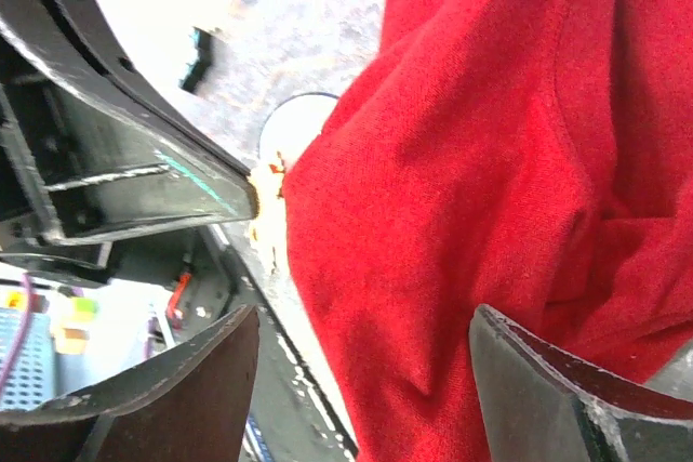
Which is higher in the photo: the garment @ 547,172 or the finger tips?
The garment @ 547,172.

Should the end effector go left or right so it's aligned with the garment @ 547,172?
Right.

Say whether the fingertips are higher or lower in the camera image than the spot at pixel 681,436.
Higher.

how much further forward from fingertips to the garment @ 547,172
1.2 in.

